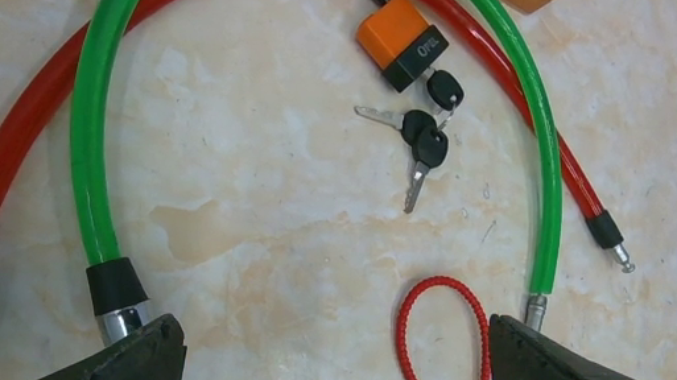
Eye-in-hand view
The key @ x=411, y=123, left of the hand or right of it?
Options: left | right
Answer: right
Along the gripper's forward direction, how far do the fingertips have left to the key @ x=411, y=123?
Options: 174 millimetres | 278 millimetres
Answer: 174 millimetres
